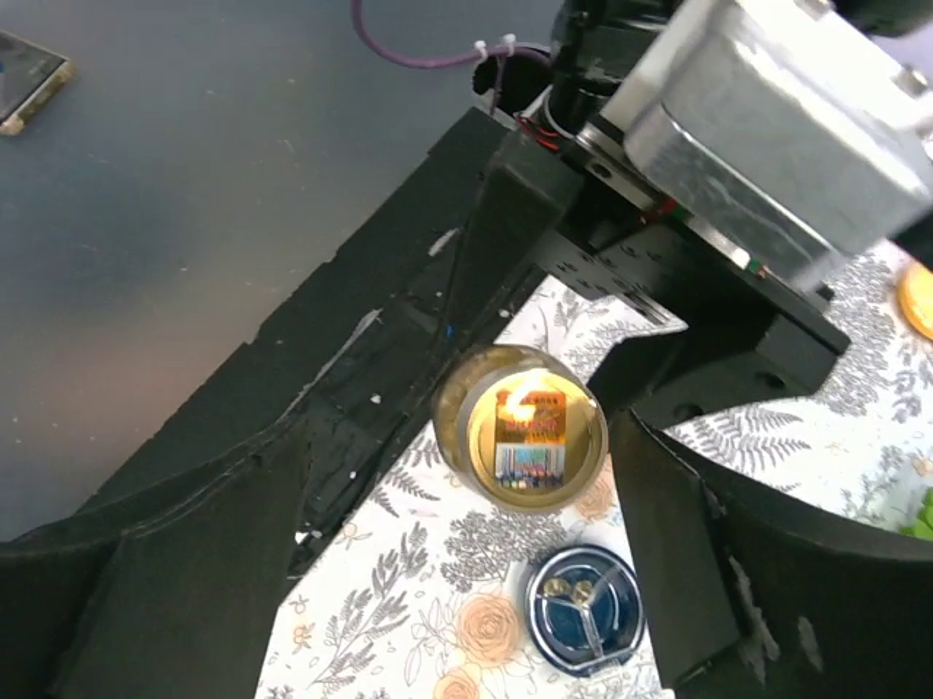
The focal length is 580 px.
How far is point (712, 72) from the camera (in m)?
0.080
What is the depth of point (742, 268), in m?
0.141
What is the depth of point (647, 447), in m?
0.124
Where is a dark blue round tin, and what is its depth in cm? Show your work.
Location: (585, 612)
Edge pixels: (568, 548), (599, 670)
Size in the image = sqrt((599 - 568)^2 + (670 - 548)^2) = 126 px
Actual size: about 7.0 cm
Depth = focal length * actual size / size in the image = 580 * 7.0 / 126 = 32.2 cm
